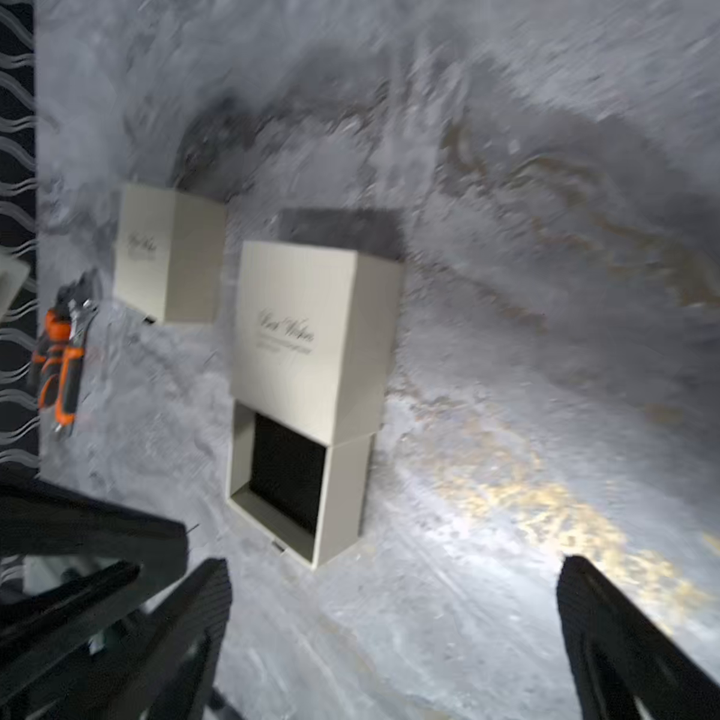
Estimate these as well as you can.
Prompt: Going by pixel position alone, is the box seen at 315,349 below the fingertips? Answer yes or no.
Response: no

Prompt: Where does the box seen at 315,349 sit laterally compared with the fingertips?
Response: left 1.5 inches

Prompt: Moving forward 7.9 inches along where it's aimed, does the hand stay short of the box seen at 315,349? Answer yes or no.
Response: no

